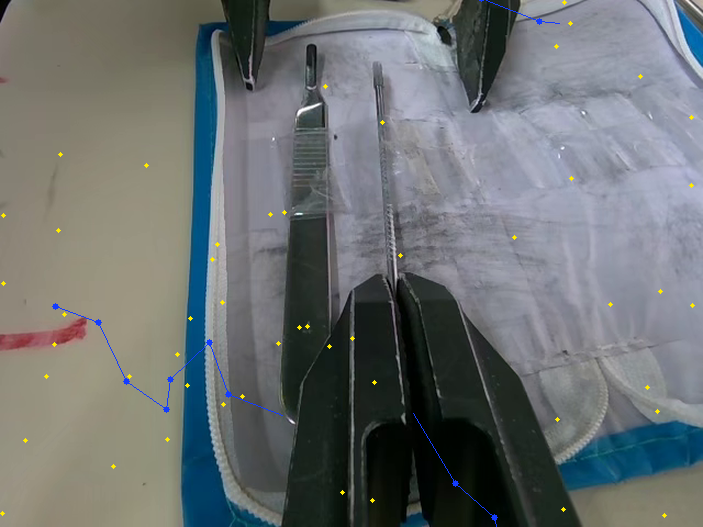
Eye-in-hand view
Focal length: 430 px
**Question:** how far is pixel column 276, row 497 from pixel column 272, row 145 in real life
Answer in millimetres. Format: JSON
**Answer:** {"result_mm": 95}

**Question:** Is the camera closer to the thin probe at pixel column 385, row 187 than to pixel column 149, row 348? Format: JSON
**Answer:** {"result": false}

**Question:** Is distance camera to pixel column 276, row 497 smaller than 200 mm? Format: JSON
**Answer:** {"result": true}

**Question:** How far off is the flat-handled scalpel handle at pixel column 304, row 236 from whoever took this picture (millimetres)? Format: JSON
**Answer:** {"result_mm": 112}

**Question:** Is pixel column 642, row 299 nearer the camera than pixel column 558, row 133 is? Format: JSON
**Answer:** {"result": true}

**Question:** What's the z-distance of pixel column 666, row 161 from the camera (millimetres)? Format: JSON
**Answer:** {"result_mm": 128}

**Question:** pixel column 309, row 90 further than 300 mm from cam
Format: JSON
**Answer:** {"result": false}

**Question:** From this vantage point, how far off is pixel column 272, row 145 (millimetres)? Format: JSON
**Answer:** {"result_mm": 131}

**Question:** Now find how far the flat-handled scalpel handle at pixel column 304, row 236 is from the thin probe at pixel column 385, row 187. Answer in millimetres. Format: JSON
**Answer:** {"result_mm": 28}

